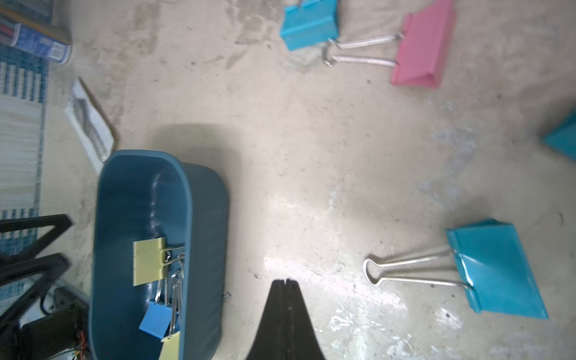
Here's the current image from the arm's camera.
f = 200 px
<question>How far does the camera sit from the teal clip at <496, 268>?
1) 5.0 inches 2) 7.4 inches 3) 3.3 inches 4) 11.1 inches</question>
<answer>1) 5.0 inches</answer>
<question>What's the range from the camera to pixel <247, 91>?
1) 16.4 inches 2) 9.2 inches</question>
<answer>2) 9.2 inches</answer>
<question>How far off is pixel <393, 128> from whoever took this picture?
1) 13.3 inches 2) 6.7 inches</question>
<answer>2) 6.7 inches</answer>
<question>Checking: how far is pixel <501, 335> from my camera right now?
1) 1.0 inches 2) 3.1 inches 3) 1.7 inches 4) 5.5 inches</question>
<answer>4) 5.5 inches</answer>
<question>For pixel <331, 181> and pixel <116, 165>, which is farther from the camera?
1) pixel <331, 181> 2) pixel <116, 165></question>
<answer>2) pixel <116, 165></answer>
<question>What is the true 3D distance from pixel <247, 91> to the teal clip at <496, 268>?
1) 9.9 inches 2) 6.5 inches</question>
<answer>1) 9.9 inches</answer>
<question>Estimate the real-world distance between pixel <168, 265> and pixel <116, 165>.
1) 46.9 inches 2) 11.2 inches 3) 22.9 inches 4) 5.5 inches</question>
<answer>4) 5.5 inches</answer>
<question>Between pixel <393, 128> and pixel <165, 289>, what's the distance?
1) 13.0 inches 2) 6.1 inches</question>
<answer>1) 13.0 inches</answer>
